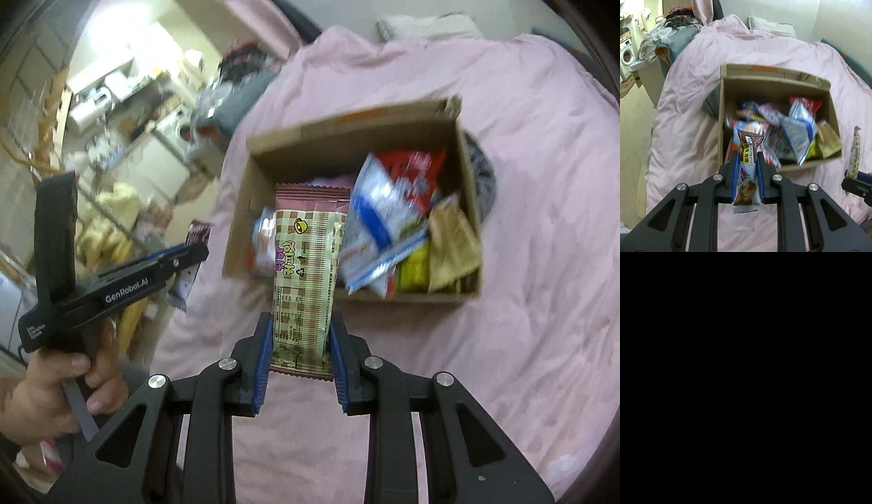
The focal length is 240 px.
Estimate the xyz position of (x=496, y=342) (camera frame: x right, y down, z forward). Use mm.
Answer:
(199, 85, 169)

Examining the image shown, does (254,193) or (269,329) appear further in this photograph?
(254,193)

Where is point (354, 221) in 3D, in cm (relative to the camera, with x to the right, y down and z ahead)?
(5.0, -3.3, 21.1)

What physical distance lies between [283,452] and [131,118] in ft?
11.33

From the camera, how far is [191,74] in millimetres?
2056

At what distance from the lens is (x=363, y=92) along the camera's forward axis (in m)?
0.60

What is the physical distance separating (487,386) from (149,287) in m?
0.29

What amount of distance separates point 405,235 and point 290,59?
1.00 metres

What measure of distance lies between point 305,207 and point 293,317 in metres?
0.05

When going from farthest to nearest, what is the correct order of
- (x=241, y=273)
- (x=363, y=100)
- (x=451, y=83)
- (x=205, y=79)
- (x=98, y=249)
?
1. (x=205, y=79)
2. (x=98, y=249)
3. (x=363, y=100)
4. (x=451, y=83)
5. (x=241, y=273)

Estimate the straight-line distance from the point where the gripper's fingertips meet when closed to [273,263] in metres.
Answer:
0.14

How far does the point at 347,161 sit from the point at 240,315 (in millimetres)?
265

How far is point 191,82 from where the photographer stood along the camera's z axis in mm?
2140

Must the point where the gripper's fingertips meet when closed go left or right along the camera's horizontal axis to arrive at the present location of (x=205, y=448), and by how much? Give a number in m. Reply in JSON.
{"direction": "left", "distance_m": 0.024}

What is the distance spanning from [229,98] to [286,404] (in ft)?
2.44

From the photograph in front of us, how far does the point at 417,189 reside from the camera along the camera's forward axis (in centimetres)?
23.2

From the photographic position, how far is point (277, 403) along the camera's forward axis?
0.800 feet

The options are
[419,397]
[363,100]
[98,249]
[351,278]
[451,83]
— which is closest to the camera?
[419,397]

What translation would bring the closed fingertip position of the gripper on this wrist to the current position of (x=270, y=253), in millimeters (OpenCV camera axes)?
(-34, -43, 136)

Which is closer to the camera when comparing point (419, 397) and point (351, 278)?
point (419, 397)

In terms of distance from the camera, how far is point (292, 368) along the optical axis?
0.11 m

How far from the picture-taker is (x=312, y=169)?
1.100 feet

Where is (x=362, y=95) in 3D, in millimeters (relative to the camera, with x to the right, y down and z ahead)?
(187, -497, 587)

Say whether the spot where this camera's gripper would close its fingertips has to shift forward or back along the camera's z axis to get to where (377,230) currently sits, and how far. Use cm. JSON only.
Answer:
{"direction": "forward", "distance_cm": 7.7}

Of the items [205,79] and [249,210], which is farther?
[205,79]

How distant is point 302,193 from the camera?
0.11 m

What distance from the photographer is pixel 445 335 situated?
0.21m
